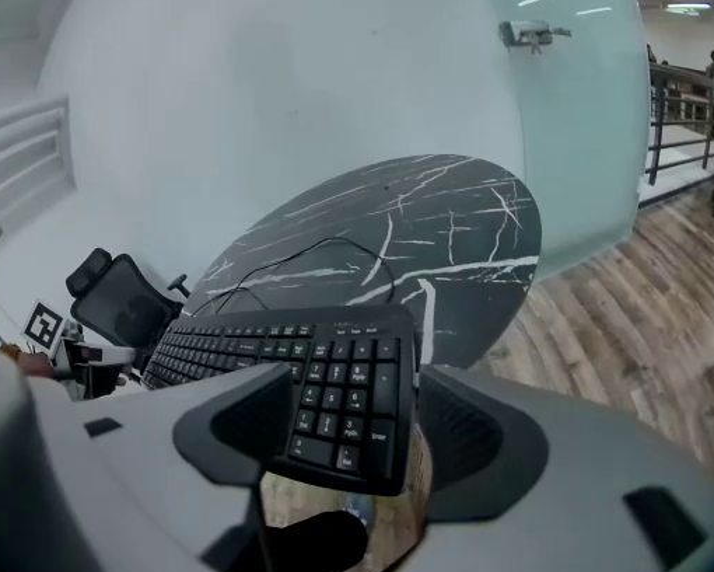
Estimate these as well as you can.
How far is the keyboard near column 317, row 376 from me, looking through this camera (m)? If something is missing from the image, reply "unknown".
=> approximately 0.166 meters
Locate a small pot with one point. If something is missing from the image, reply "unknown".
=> unknown
